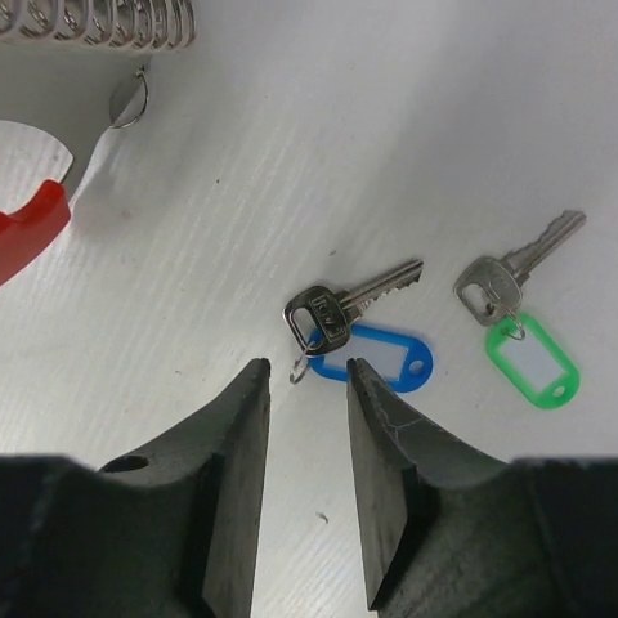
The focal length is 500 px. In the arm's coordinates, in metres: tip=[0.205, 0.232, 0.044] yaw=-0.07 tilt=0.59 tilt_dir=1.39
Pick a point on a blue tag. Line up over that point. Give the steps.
Blue tag: pixel (416, 366)
Going straight down, the gripper lands at: (302, 329)
Error right in the picture ≈ 0.043 m
Error up in the picture ≈ -0.017 m
Picture right, in the arm's axes = (cos(yaw), sin(yaw)) = (cos(-0.07), sin(-0.07)) = (0.998, -0.070)
Picture up, in the arm's axes = (-sin(yaw), cos(yaw)) = (0.070, 0.998)
Move = error right × picture right + error up × picture up = 0.043 × (0.998, -0.070) + (-0.017) × (0.070, 0.998) = (0.042, -0.020) m
New position = tip + move = (0.205, 0.232) + (0.042, -0.020) = (0.247, 0.212) m
Length of the move = √(0.042² + (-0.020)²) = 0.047 m
Lined up already (within 0.02 m)? 0.047 ≥ 0.02, so no
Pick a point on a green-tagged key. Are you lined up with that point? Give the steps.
Green-tagged key: pixel (528, 357)
Going straight down, the gripper lands at: (302, 329)
Error right in the picture ≈ 0.087 m
Error up in the picture ≈ -0.014 m
Picture right, in the arm's axes = (cos(yaw), sin(yaw)) = (cos(-0.07), sin(-0.07)) = (0.998, -0.070)
Picture up, in the arm's axes = (-sin(yaw), cos(yaw)) = (0.070, 0.998)
Move = error right × picture right + error up × picture up = 0.087 × (0.998, -0.070) + (-0.014) × (0.070, 0.998) = (0.086, -0.020) m
New position = tip + move = (0.205, 0.232) + (0.086, -0.020) = (0.291, 0.212) m
Length of the move = √(0.086² + (-0.020)²) = 0.088 m
Lined up (within 0.02 m)? 0.088 ≥ 0.02, so no
